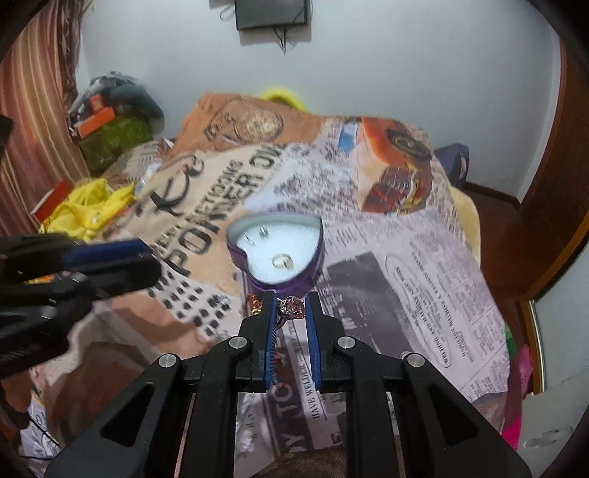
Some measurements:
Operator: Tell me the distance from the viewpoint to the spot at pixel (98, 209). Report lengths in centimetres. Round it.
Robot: About 46 cm.
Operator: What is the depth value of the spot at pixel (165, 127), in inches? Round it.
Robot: About 56 in.
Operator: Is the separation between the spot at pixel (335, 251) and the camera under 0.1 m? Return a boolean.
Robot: False
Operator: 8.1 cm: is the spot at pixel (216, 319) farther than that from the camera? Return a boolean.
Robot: True
